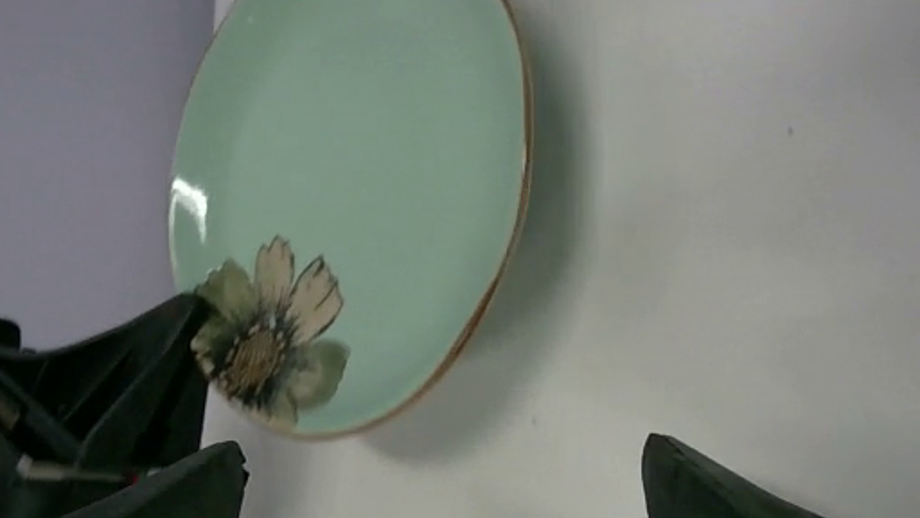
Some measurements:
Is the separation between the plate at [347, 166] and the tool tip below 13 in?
yes
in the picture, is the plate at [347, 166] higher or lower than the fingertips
higher
